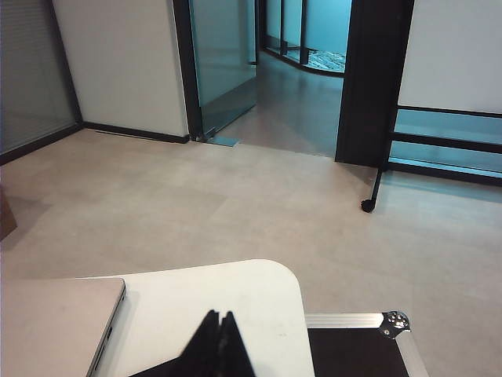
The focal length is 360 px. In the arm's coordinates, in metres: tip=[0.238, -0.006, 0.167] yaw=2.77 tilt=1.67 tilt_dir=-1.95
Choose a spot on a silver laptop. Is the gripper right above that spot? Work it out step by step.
Silver laptop: pixel (56, 320)
Going straight down, the gripper lands: below the image
Offset right in the image ≈ -0.192 m
Offset up in the image ≈ 0.190 m
Image right, in the arm's axes = (cos(yaw), sin(yaw)) = (cos(2.77), sin(2.77)) = (-0.932, 0.363)
Image up, in the arm's axes = (-sin(yaw), cos(yaw)) = (-0.363, -0.932)
Move = offset right × image right + offset up × image up = -0.192 × (-0.932, 0.363) + 0.190 × (-0.363, -0.932) = (0.110, -0.247) m
New position = tip + move = (0.238, -0.006) + (0.110, -0.247) = (0.348, -0.253) m
Distance to move = √(0.110² + (-0.247)²) = 0.270 m
Lined up (within 0.02 m)? 0.270 ≥ 0.02, so no
